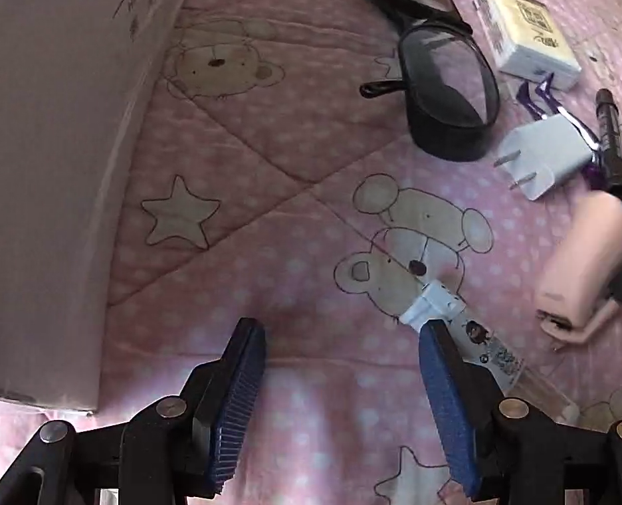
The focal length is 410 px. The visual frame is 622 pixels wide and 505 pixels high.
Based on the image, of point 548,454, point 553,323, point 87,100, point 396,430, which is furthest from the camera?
point 553,323

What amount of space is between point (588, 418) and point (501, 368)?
5.6cm

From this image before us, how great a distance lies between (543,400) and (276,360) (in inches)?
3.93

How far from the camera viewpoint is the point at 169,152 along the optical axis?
147mm

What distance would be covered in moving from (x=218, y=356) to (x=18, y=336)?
65 mm

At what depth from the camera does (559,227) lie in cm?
16.4

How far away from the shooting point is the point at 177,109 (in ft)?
0.509

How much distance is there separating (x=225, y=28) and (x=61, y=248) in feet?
0.476

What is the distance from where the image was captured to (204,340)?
0.123 metres

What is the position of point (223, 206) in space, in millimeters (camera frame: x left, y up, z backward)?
(31, 16, -142)

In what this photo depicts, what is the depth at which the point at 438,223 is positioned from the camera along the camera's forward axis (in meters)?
0.153

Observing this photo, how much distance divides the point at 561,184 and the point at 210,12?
20.1 centimetres

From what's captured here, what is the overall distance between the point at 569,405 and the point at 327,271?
0.110 metres

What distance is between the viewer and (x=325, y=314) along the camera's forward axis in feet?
0.434

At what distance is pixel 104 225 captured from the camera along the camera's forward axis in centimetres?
11.6

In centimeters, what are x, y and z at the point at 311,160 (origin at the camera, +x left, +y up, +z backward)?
(0.0, 3.5, -15.5)

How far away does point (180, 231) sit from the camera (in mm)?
135

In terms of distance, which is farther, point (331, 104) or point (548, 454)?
point (331, 104)

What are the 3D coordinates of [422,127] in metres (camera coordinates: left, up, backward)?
(-0.046, 0.051, -0.160)

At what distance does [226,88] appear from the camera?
16.4 centimetres

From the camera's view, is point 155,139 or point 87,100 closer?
point 87,100

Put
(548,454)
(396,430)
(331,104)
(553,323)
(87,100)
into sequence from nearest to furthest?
(548,454), (87,100), (396,430), (553,323), (331,104)

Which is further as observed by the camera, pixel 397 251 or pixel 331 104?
pixel 331 104
